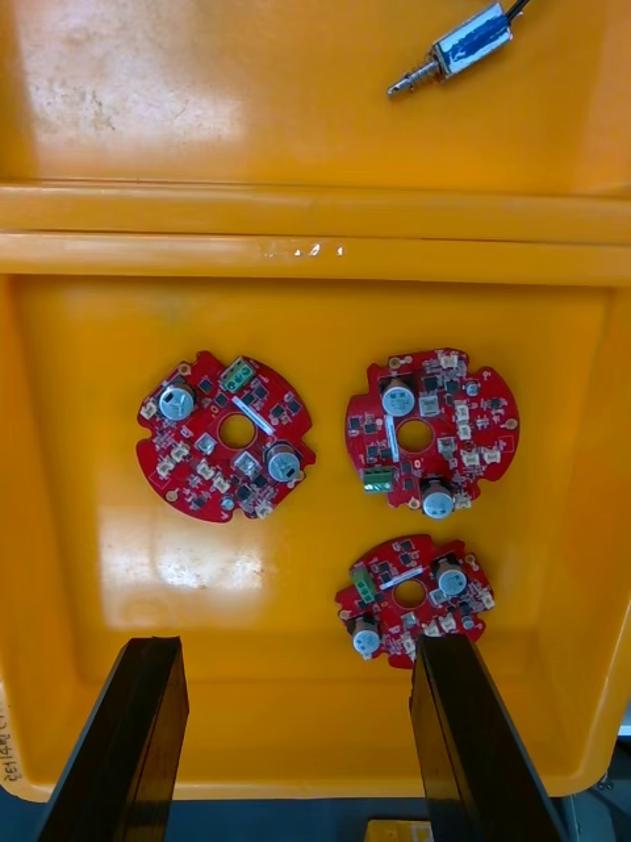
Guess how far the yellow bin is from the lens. about 0.18 metres
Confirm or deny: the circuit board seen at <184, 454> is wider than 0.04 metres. yes
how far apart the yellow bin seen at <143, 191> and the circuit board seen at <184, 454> about 0.13 metres
